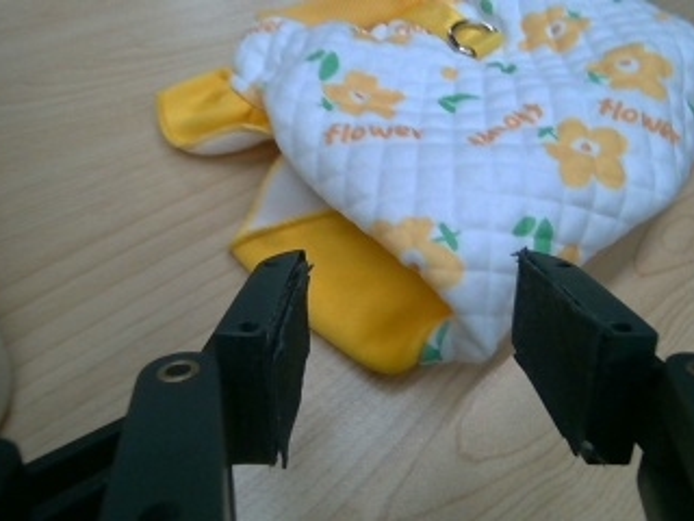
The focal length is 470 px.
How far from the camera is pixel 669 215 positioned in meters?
0.189

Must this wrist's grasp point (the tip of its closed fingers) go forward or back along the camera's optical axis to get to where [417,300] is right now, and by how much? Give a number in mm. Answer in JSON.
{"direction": "forward", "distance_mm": 35}

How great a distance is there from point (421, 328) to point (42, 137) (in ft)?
0.578

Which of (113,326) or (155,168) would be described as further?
(155,168)

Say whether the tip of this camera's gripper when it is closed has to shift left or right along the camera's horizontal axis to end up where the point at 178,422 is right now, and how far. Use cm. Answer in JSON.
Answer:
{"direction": "left", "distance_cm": 3.4}

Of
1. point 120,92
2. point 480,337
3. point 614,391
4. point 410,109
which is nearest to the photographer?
point 614,391

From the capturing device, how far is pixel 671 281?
17.1cm

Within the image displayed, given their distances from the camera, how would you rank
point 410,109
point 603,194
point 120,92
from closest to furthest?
1. point 603,194
2. point 410,109
3. point 120,92

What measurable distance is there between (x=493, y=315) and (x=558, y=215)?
0.133 feet

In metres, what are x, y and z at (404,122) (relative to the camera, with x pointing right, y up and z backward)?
(0.019, 0.046, -0.156)

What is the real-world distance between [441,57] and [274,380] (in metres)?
0.155

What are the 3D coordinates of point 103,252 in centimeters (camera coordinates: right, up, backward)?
(-8.6, 0.3, -17.0)

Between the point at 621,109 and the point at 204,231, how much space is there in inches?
5.94

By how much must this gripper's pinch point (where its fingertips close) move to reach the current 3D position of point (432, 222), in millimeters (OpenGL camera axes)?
(11, 18, -17)

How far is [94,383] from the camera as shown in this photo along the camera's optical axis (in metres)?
0.144

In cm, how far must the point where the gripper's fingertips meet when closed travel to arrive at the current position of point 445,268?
1.9

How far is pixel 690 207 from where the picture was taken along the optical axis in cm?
19.2

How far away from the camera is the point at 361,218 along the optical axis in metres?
0.141

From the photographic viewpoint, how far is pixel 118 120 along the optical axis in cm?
20.7

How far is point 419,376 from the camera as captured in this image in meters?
0.148

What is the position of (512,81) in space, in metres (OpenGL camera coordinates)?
(0.060, 0.065, -0.169)

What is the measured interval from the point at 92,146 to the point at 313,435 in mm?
150

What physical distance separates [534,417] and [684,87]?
12.9cm

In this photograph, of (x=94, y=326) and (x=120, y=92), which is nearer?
(x=94, y=326)

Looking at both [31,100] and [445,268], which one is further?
[31,100]

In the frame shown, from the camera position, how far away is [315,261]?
0.163 meters

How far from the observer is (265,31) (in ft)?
0.676
